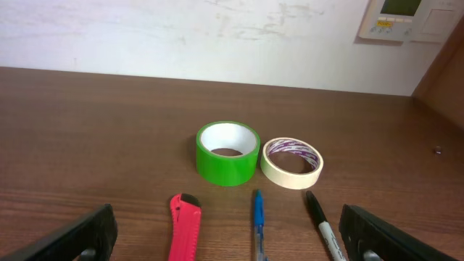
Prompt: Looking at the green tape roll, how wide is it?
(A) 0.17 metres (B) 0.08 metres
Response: B

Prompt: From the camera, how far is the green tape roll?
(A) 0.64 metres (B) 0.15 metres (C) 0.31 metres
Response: C

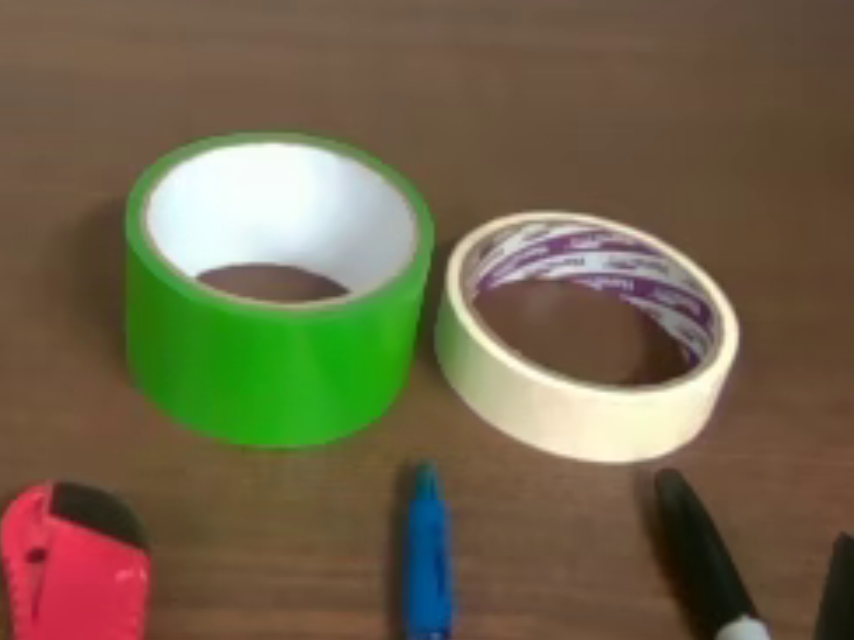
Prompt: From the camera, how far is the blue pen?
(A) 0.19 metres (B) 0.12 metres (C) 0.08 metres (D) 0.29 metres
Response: D

